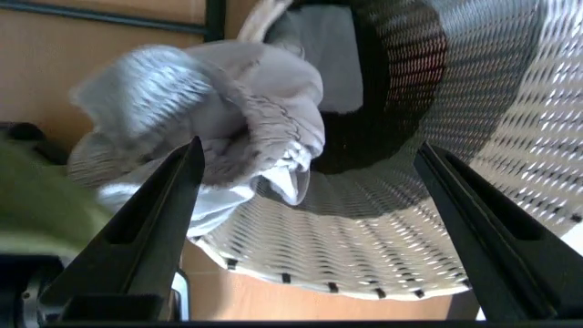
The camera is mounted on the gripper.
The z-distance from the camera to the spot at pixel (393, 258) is 11 inches.
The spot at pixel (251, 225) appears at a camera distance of 11 inches.
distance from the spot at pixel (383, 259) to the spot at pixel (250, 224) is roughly 5 inches
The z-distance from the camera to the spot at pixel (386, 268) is 11 inches.
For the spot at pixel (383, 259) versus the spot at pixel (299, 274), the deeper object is the spot at pixel (383, 259).
